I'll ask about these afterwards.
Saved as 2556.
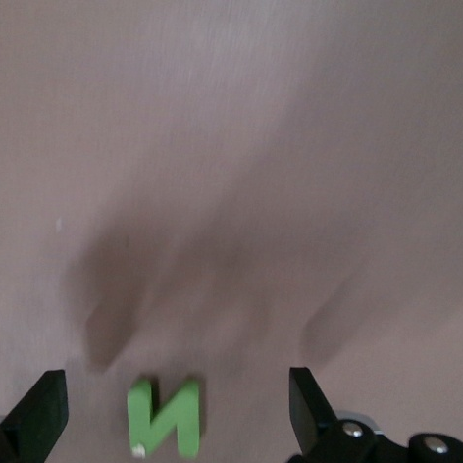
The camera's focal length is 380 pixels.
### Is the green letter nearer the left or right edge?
left

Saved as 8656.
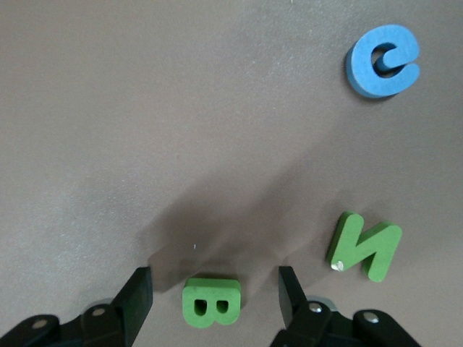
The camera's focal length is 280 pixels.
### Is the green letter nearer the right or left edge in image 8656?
right

